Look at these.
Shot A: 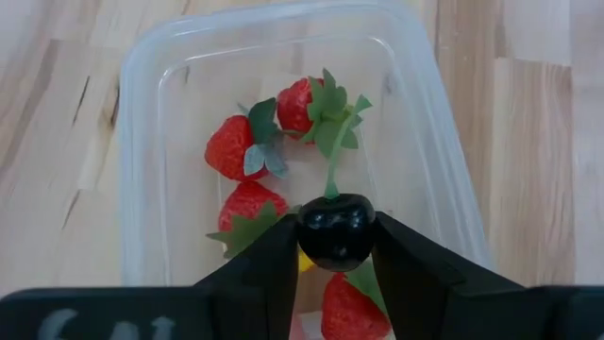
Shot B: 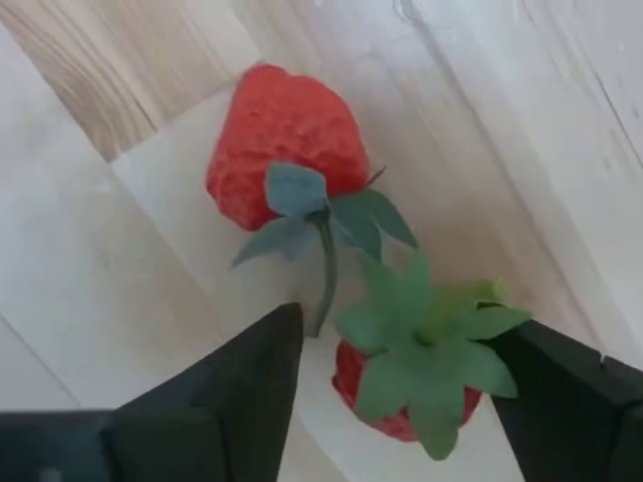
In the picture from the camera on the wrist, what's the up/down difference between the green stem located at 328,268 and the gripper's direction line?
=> 1.3 cm up
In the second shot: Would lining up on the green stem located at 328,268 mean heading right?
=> Nope
